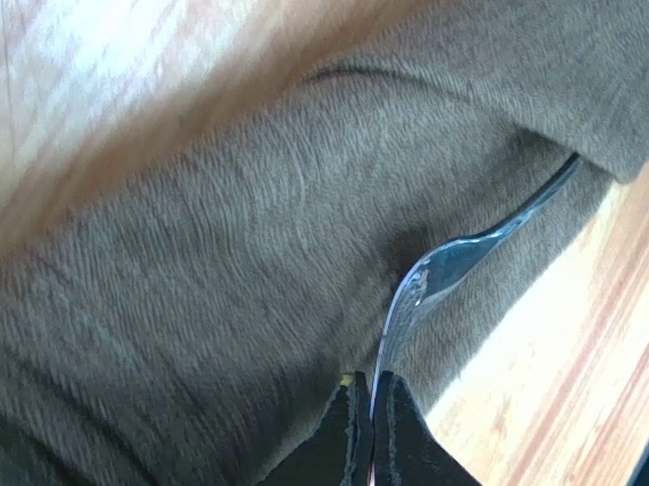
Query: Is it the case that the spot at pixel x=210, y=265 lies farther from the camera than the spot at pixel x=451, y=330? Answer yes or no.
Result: No
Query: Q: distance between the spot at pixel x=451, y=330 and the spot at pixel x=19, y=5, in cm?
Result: 10.5 cm
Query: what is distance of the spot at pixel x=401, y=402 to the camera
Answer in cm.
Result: 12.2 cm
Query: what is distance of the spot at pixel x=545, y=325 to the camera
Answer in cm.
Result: 24.8 cm
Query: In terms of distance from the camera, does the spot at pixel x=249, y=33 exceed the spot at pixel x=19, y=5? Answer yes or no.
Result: Yes
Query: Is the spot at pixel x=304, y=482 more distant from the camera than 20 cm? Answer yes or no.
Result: No
